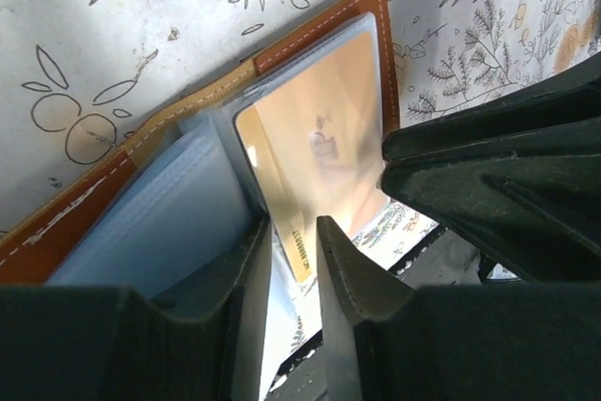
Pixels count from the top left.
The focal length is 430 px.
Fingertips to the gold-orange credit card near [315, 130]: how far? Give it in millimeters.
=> approx 32 millimeters
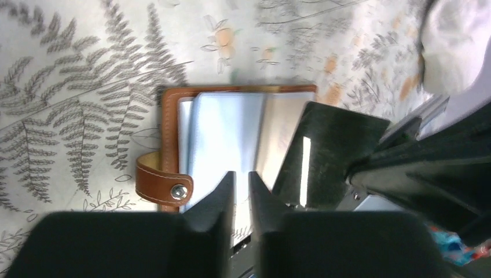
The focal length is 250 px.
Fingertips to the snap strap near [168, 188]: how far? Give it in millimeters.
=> approx 45 millimeters
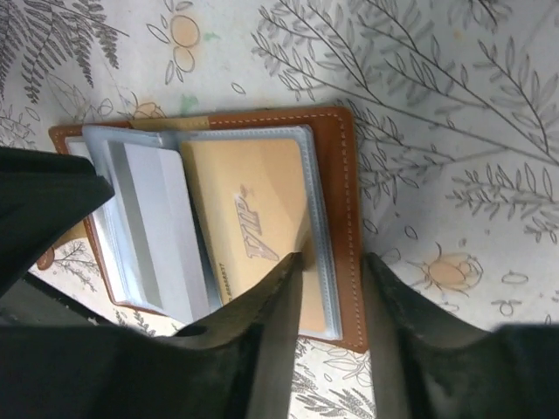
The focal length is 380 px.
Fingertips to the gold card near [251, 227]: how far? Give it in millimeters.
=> approx 37 millimeters
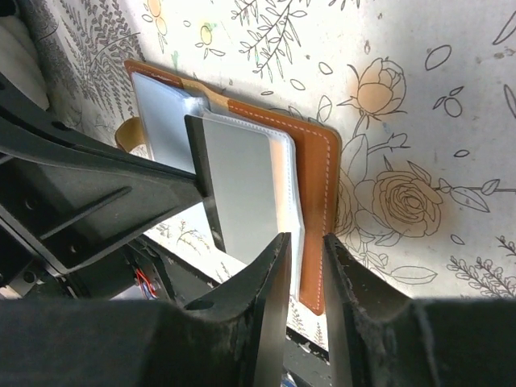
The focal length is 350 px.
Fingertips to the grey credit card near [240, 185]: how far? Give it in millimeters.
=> approx 43 millimeters
